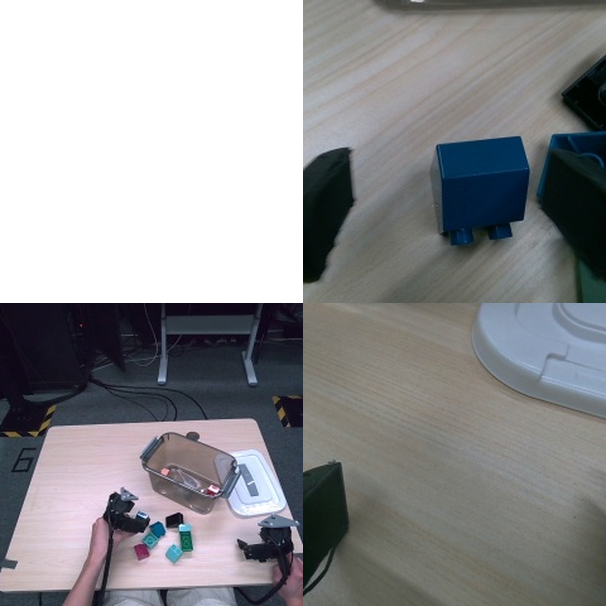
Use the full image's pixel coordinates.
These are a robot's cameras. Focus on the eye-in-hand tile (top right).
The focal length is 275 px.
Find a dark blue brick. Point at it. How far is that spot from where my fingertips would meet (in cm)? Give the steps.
Where the fingertips would meet: pixel (448, 169), depth ≈ 11.4 cm
Dark blue brick: pixel (480, 183), depth ≈ 9.6 cm
Forward = object depth − fingertip depth = 9.6 − 11.4 = -1.8 cm
Right of the fingertips ≈ 1.0 cm
Down from the fingertips ≈ 0.4 cm
Total distance = √(forward² + right² + down²) = √((-1.8)² + 1.0² + 0.4²) = 2.1 cm
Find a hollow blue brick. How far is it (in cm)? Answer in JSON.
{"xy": [600, 148], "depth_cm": 11.3}
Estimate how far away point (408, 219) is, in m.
0.119
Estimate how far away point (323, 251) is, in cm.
7.1
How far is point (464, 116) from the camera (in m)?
0.138
